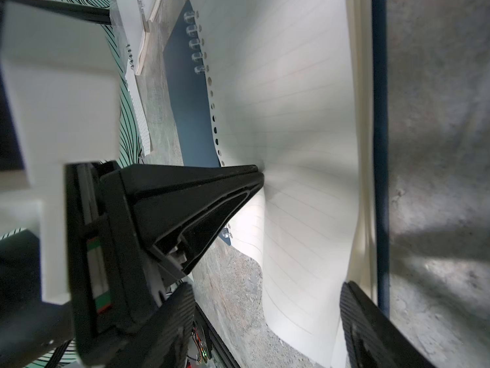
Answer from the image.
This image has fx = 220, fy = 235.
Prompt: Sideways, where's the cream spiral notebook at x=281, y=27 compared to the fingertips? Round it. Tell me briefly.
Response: Around 1 centimetre right.

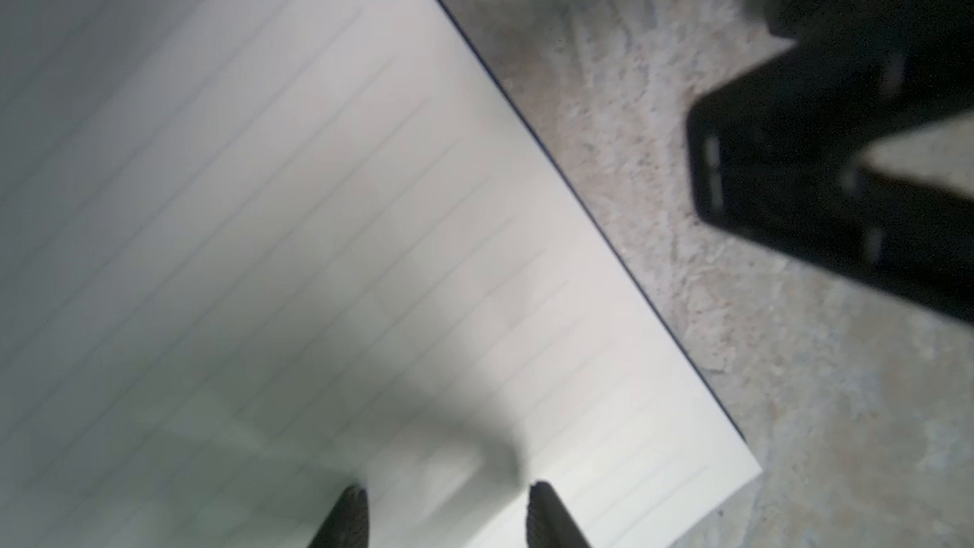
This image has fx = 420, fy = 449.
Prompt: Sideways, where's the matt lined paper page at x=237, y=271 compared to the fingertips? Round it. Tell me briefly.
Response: Around 4 centimetres left.

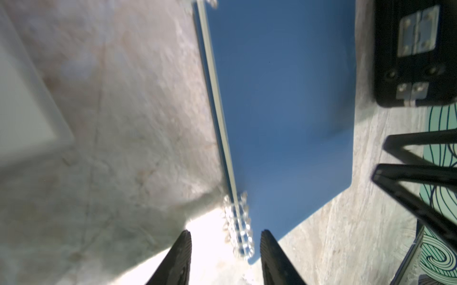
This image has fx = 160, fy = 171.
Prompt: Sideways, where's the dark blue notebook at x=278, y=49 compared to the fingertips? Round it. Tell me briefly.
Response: Around 4 centimetres right.

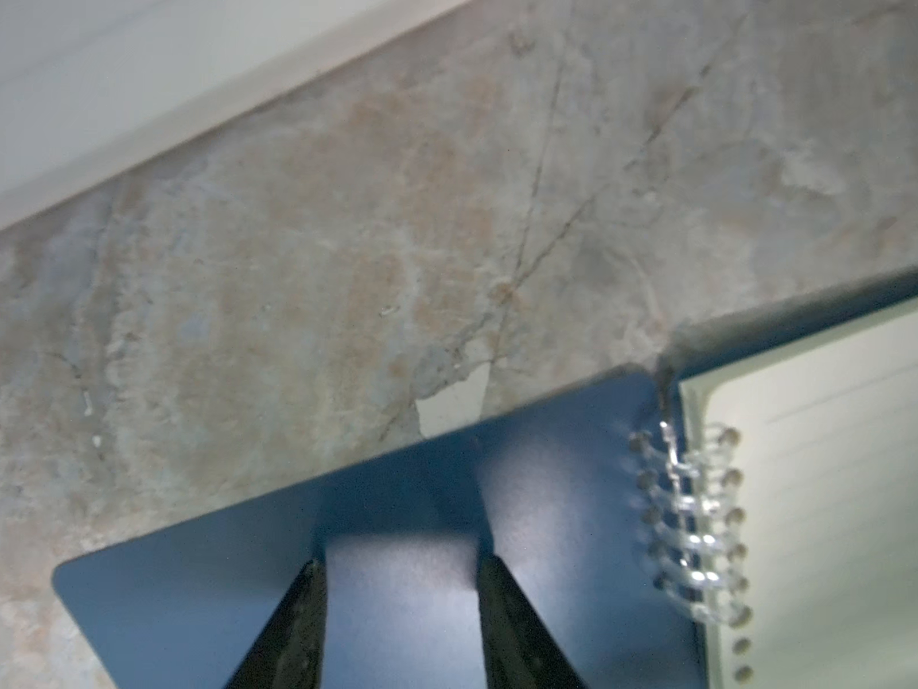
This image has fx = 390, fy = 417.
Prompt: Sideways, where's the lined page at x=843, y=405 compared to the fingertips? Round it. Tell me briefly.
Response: Around 10 centimetres right.

